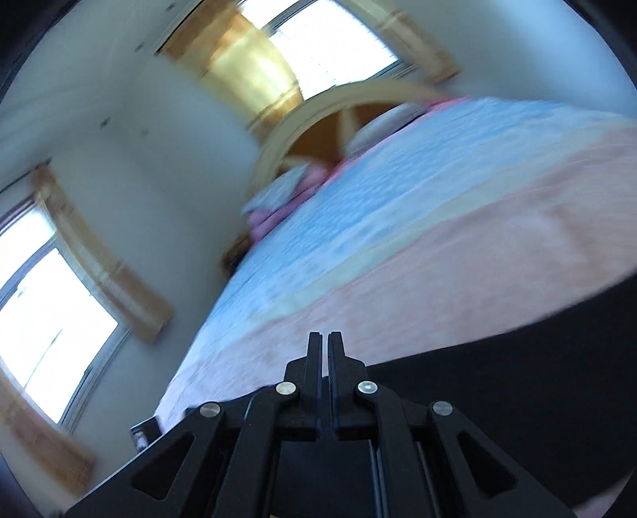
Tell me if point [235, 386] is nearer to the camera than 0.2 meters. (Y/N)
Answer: N
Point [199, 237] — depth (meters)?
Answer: That's 2.199 meters.
